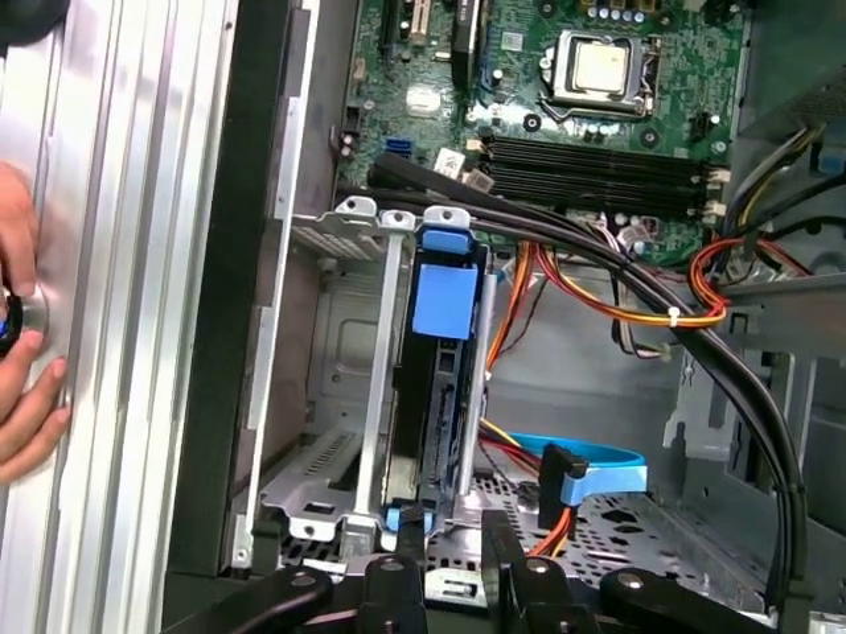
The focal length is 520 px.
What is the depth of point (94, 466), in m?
0.364
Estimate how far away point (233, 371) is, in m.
0.181
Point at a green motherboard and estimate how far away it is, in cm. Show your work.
Pixel: (406, 99)
Endpoints: (349, 92), (734, 92)
Apparent size = 734 - 349 = 385 px
Physical size: about 24.6 cm
Distance from the camera = focal length * physical size / apparent size = 520 * 24.6 / 385 = 33.2 cm
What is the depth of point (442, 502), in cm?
20.1
